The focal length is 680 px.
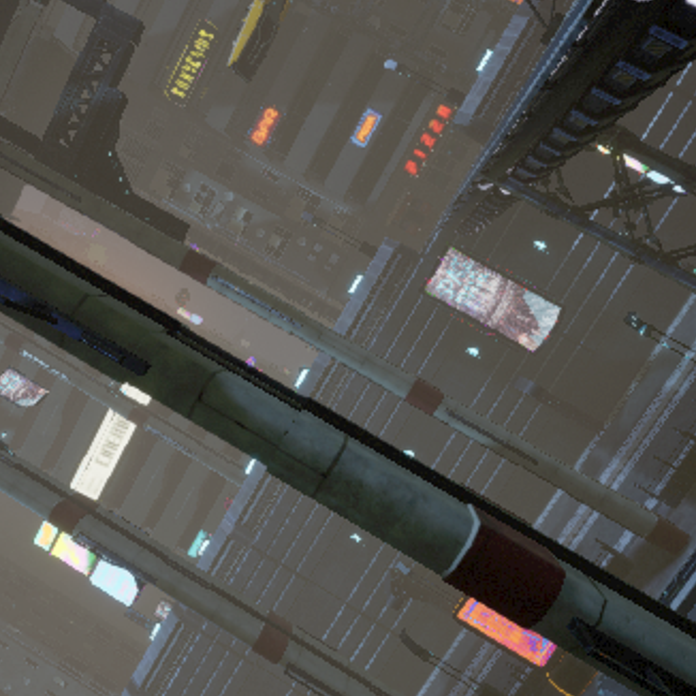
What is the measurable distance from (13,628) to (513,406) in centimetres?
4636

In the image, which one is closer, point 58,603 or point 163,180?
point 163,180

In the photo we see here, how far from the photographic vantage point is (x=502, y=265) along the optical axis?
35.7m

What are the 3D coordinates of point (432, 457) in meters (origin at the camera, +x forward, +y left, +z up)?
(36.47, -4.24, -5.89)

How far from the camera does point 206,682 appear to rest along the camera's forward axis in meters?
37.3

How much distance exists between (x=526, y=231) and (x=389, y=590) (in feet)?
62.4

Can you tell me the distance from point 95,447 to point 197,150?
22654 millimetres

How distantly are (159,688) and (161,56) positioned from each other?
40034 mm

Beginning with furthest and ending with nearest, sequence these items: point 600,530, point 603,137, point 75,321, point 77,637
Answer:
point 77,637 → point 600,530 → point 603,137 → point 75,321

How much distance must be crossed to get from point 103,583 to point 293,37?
35918mm

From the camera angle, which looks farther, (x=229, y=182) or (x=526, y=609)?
(x=229, y=182)

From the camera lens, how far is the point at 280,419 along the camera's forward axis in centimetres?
801

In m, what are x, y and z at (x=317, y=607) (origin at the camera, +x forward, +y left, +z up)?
(37.06, 1.83, -14.48)

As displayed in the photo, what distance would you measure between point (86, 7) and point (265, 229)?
23.3 m

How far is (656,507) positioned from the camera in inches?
1047

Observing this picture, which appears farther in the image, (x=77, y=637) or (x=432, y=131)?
(x=77, y=637)

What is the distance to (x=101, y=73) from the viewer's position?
2458 centimetres

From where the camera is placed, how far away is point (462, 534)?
7889 millimetres

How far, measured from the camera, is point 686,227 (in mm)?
35515

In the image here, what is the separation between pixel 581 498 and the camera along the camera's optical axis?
2354 cm

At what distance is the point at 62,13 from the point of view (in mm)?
45792

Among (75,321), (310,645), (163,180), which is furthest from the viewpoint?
(163,180)

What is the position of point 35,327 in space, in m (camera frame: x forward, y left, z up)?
(8.03, 3.87, 0.25)
